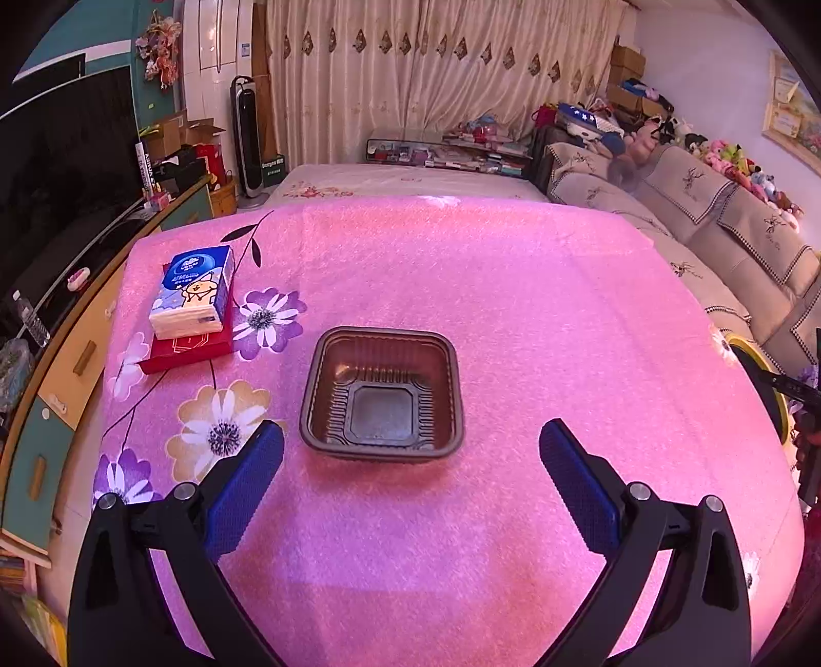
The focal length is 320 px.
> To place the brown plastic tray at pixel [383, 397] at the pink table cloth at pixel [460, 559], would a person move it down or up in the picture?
Down.
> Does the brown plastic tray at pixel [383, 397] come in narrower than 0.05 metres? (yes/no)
No.
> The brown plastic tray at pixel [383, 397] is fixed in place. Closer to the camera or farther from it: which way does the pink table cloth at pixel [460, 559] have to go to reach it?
Farther.
